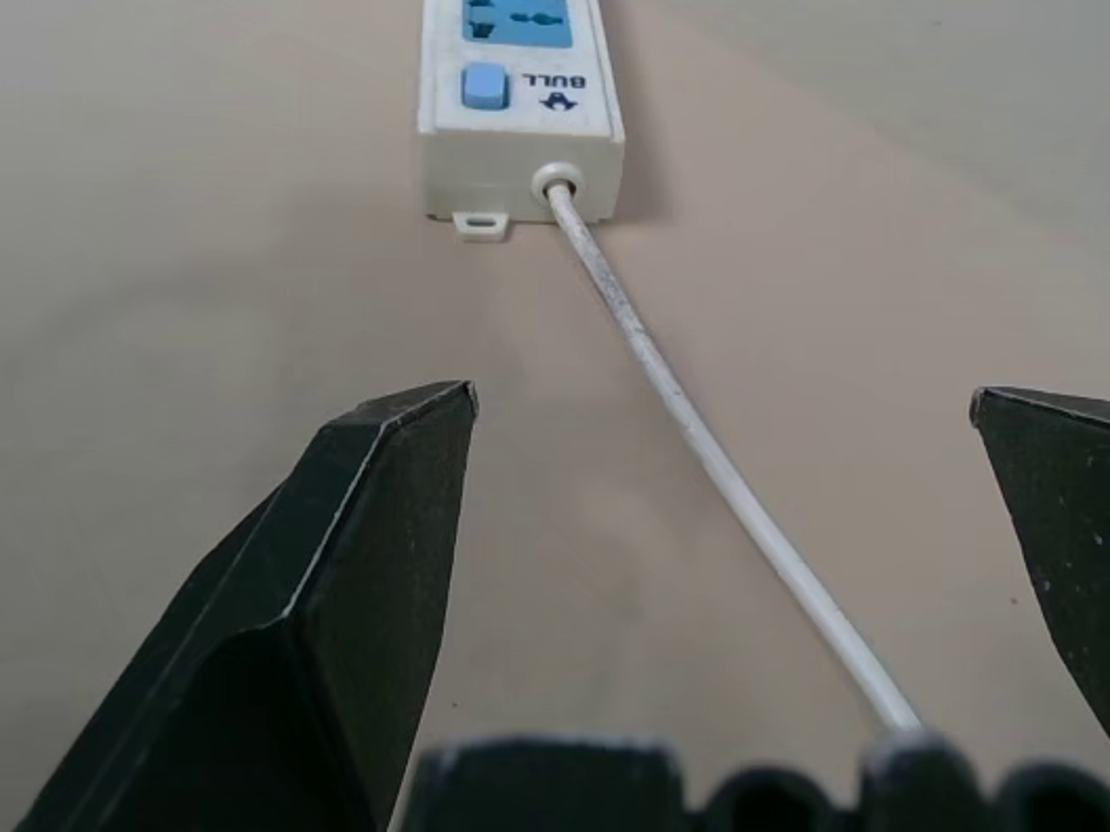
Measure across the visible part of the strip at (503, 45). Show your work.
Real size ≈ 5.4 cm
Endpoints: (421, 45), (604, 45)
Size in pixels = 604 − 421 = 183 px
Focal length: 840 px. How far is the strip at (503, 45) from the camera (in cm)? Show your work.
Distance = focal length × real size / size in pixels = 840 × 5.4 / 183 = 24.8 cm
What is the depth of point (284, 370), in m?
0.195
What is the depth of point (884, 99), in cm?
33.9
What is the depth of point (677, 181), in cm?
27.3
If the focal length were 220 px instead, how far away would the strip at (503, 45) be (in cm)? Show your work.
Distance = focal length × real size / size in pixels = 220 × 5.4 / 183 = 6.5 cm
